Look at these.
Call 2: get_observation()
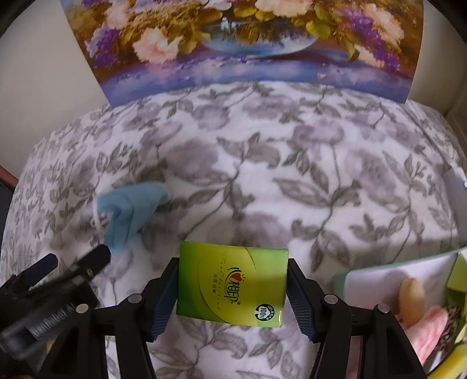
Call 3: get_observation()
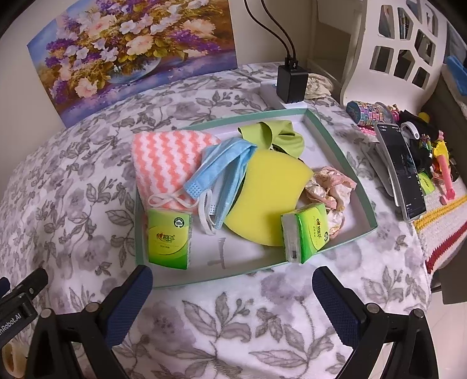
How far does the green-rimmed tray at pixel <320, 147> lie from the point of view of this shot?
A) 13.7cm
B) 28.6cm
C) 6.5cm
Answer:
B) 28.6cm
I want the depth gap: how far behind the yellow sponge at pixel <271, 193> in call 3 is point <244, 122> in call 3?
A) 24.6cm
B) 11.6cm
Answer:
B) 11.6cm
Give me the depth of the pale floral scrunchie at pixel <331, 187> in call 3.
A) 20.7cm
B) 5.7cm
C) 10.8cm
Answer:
A) 20.7cm
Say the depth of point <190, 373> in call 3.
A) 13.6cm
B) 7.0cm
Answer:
A) 13.6cm
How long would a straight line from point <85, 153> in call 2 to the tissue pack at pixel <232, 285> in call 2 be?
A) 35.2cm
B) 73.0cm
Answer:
A) 35.2cm
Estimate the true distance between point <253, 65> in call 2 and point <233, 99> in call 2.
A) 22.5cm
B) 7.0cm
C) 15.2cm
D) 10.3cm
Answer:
B) 7.0cm
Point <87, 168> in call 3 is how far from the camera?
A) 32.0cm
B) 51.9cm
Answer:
A) 32.0cm
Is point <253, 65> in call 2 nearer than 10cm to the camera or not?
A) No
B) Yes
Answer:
A) No
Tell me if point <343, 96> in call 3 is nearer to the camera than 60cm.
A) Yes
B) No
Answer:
A) Yes
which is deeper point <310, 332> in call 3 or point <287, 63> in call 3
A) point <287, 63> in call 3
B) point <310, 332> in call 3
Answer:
A) point <287, 63> in call 3
